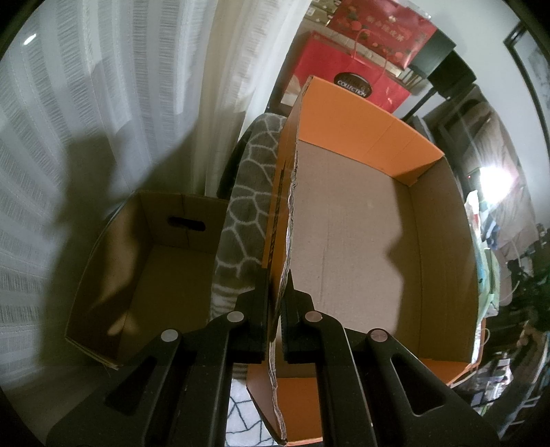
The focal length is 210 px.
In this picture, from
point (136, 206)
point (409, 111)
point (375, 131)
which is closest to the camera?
point (375, 131)

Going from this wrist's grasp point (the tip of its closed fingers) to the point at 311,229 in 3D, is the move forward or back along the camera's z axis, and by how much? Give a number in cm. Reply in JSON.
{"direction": "forward", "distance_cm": 8.9}

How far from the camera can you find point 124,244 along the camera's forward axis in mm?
323

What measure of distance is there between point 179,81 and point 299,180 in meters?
0.186

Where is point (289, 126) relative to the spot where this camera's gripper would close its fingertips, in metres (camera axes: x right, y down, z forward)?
(0.013, -0.116, 0.036)

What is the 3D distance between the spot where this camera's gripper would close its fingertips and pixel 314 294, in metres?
0.083

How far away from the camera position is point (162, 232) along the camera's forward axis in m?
0.421

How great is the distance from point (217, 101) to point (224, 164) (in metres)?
0.129

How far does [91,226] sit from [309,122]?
1.141ft

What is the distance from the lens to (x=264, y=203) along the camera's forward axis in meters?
0.213

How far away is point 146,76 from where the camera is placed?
16.4 cm

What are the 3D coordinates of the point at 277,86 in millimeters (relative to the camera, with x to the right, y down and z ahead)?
(10, -400, 534)

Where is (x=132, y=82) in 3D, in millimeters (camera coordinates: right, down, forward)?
(-163, -162, 164)

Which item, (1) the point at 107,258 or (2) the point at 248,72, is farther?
(1) the point at 107,258

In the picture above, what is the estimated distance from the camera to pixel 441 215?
23.7 centimetres

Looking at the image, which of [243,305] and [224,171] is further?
[224,171]

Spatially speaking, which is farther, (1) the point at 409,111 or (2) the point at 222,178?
(1) the point at 409,111

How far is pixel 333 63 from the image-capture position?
0.409 m

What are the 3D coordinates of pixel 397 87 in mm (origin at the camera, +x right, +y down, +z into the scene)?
(345, -377, 427)

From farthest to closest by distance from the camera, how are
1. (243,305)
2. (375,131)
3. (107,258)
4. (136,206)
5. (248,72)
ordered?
1. (136,206)
2. (107,258)
3. (375,131)
4. (248,72)
5. (243,305)

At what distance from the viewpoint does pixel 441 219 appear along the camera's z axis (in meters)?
0.237

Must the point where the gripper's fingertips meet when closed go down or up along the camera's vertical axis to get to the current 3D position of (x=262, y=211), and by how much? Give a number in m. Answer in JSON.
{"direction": "up", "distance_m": 0.046}

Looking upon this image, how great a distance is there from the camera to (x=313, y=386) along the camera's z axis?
0.477 ft

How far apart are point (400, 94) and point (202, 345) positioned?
0.683m

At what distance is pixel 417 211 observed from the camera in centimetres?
28.5

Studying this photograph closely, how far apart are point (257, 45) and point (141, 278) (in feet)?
1.589

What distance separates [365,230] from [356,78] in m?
0.453
